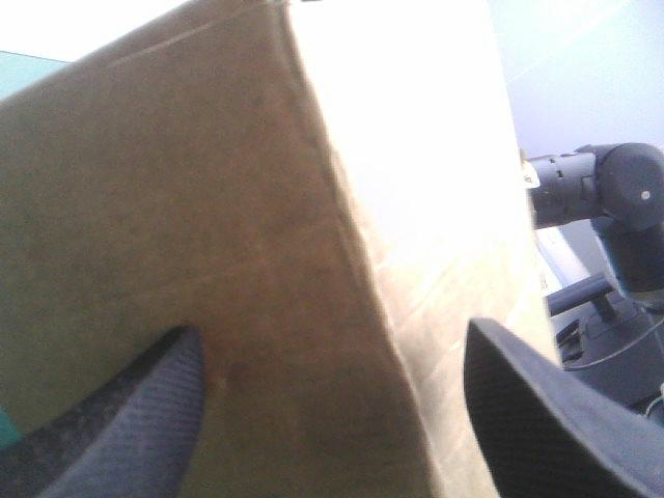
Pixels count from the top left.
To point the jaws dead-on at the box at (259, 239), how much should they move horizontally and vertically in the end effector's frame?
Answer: 16 mm left, 30 mm up
